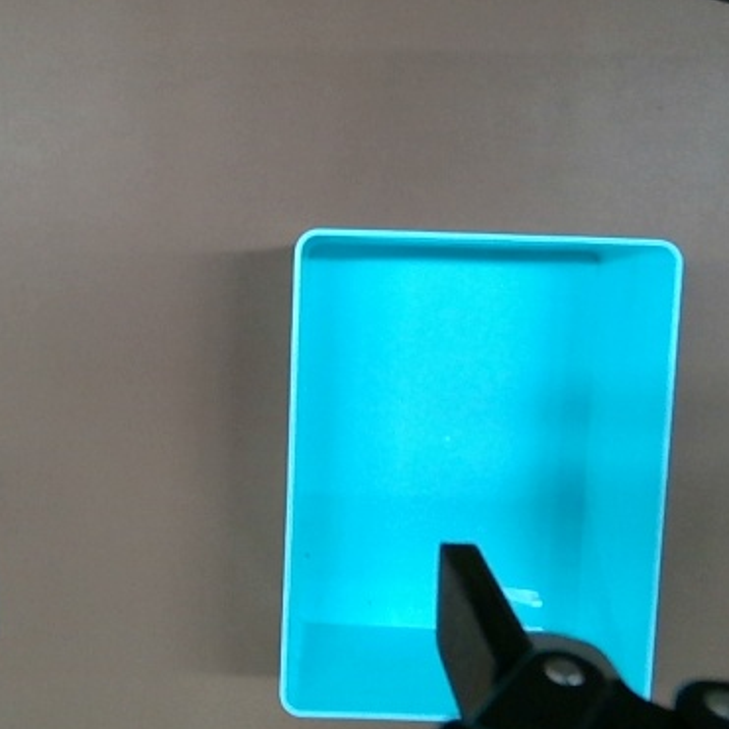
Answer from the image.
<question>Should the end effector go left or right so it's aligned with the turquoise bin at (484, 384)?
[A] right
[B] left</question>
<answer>A</answer>
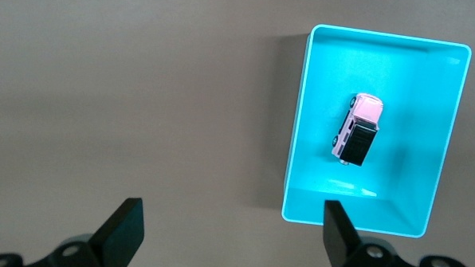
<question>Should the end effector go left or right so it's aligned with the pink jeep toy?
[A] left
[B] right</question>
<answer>B</answer>
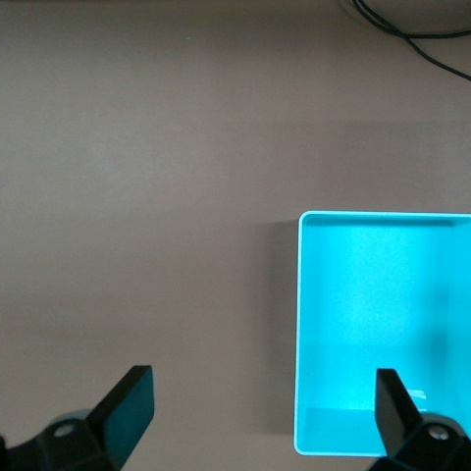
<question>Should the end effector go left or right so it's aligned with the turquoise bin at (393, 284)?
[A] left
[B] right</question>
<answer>B</answer>
